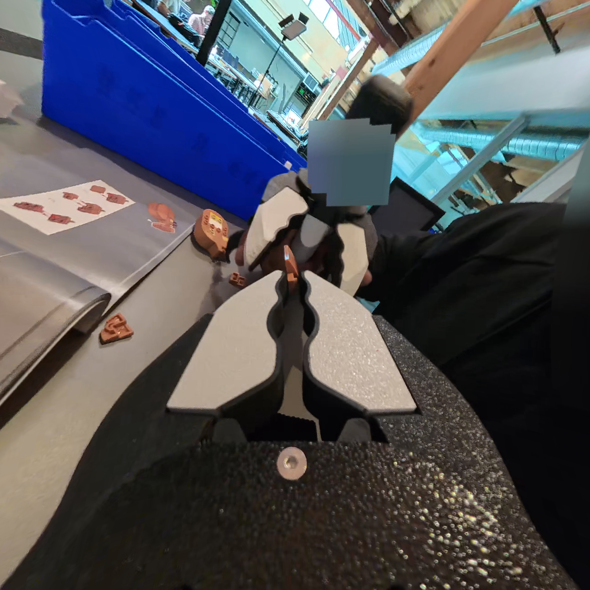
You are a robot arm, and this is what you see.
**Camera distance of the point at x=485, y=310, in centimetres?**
Somewhere near 28.5 centimetres.

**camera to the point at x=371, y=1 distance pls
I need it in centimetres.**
Somewhere near 426.9 centimetres.

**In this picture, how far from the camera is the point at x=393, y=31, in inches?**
The point at x=393, y=31 sits about 176.2 inches away.

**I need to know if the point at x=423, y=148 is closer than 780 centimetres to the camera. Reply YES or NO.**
YES.

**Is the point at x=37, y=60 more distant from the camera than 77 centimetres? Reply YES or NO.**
NO.

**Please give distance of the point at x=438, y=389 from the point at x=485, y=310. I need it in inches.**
Around 11.1 inches.

